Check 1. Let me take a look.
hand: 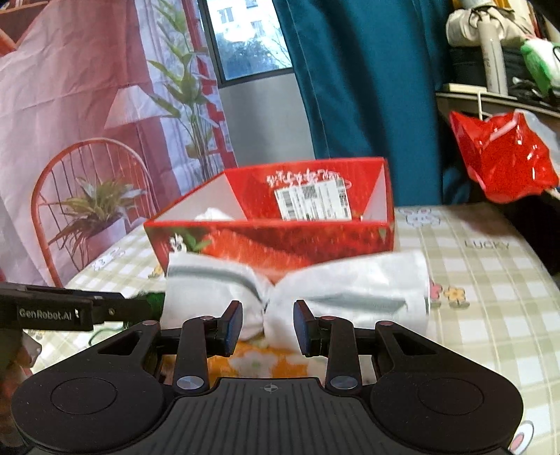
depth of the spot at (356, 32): 34.7 centimetres.
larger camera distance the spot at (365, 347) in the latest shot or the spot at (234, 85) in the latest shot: The spot at (234, 85) in the latest shot.
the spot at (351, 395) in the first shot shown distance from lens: 5.2 centimetres.
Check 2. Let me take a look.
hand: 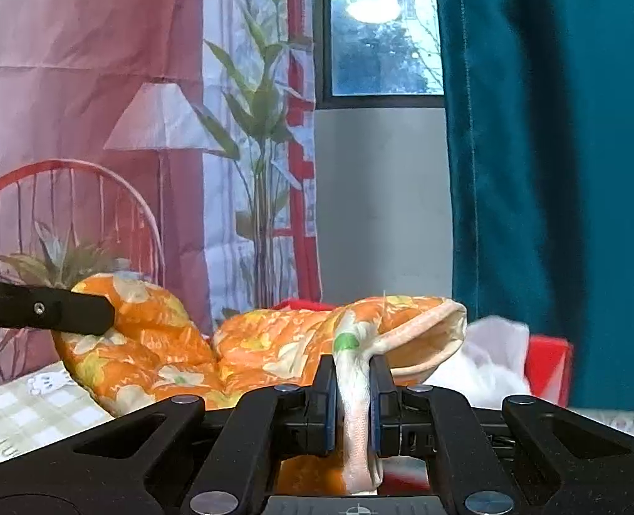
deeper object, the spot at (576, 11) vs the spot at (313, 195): The spot at (313, 195).
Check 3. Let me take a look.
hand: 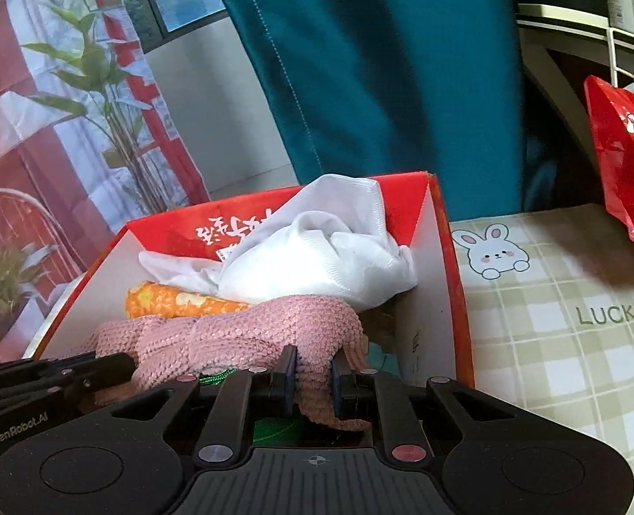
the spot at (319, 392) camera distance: 12.5 centimetres.
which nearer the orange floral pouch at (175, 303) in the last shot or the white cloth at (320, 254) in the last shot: The white cloth.
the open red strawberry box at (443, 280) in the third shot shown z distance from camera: 15.7 centimetres.
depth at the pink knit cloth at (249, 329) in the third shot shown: 14.9 centimetres.
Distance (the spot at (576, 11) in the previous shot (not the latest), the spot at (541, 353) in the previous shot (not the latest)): 35.3 centimetres.
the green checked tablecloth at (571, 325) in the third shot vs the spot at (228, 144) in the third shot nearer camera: The green checked tablecloth at (571, 325) in the third shot.
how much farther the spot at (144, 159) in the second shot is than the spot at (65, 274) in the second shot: 10.6 centimetres.
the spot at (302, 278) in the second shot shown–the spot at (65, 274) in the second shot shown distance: 64.9 centimetres.
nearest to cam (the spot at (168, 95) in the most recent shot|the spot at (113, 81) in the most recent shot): The spot at (113, 81) in the most recent shot.
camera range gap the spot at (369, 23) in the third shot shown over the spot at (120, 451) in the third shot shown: 21.2 centimetres.
